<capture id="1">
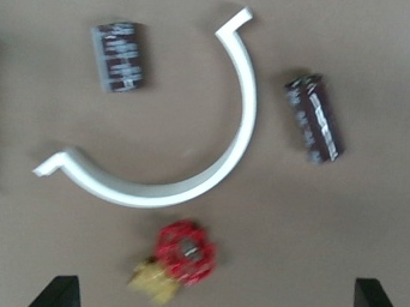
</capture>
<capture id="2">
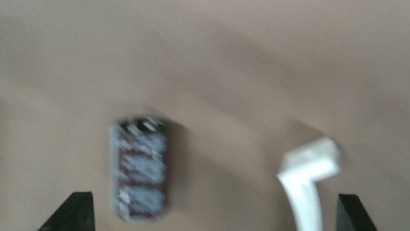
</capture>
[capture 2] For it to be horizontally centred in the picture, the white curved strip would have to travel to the left.
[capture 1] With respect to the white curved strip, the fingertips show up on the right side of the frame.
